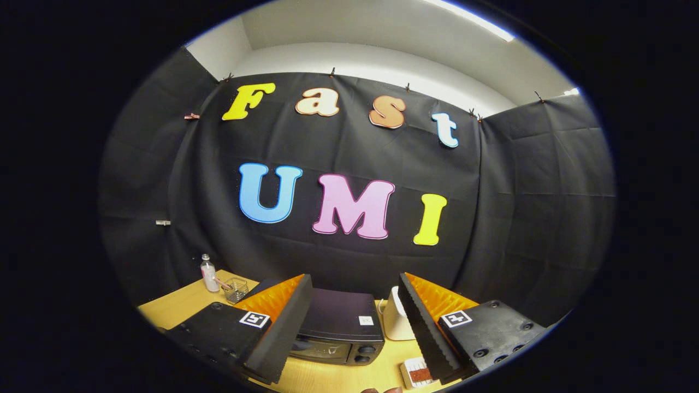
Hey, which is nearer the camera, the spot at pixel column 300, row 132 or the spot at pixel column 421, row 119? -> the spot at pixel column 300, row 132
Hey, which is nearer the camera, the spot at pixel column 461, row 152 or the spot at pixel column 330, row 112? -> the spot at pixel column 330, row 112
how far apart the spot at pixel column 461, row 152 and the spot at pixel column 330, row 112 -> 83.8cm
Depth to the spot at pixel column 375, row 233, please. -> 84.7cm
quick q: the spot at pixel column 438, row 130 under 50cm from the cam? (Y/N) -> N
